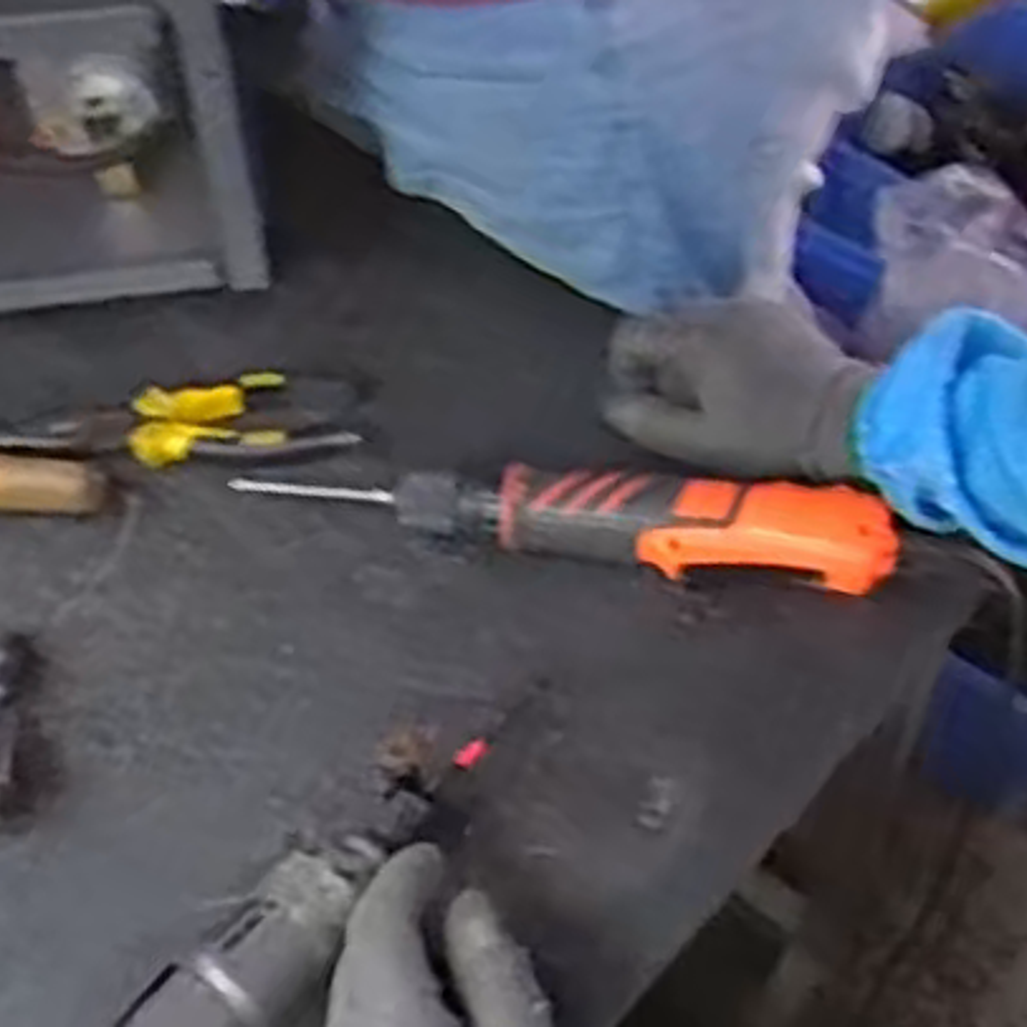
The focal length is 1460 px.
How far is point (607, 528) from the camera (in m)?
0.66
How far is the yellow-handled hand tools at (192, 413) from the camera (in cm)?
73.1
